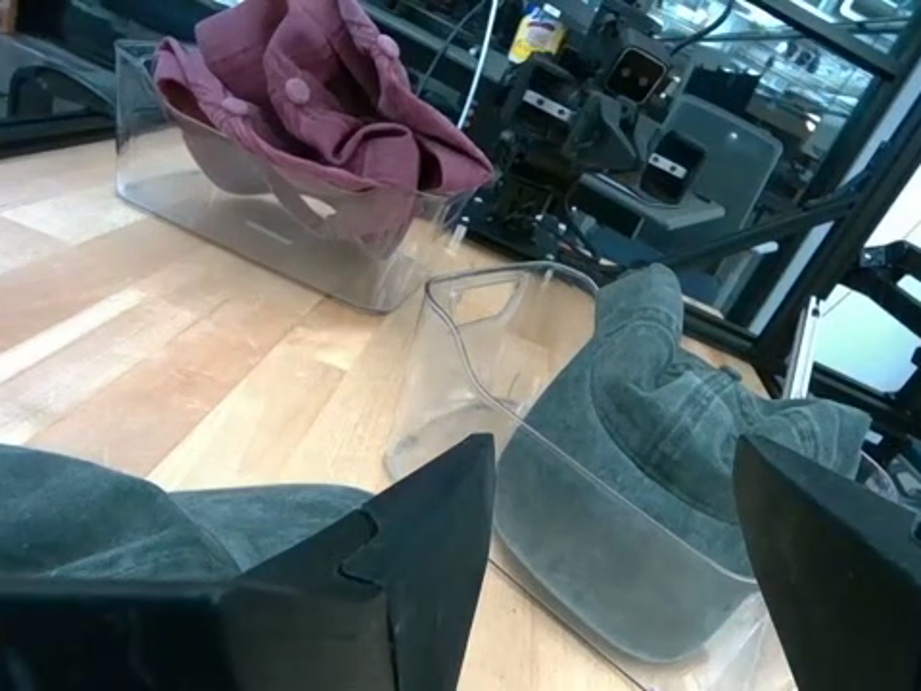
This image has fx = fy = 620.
1. I want to know the distance between the gripper fingertips and the grey hat at (643, 411).
Something like 22.7 cm.
2. Operator question: how far should I jog the arm left/right and up/down to center on the maroon hat at (290, 83)?
19.1 cm left and 8.5 cm up to line up with the maroon hat at (290, 83).
3. Should you shift left or right to be lined up with the container at (273, 214)?
Pretty sure it's left.
4. Please tell me the depth of the container at (273, 214) as seen from the camera.
Maybe 46.8 cm.
5. gripper pushed 67 cm where it points... still short of the maroon hat at (290, 83)? Answer yes or no.
no
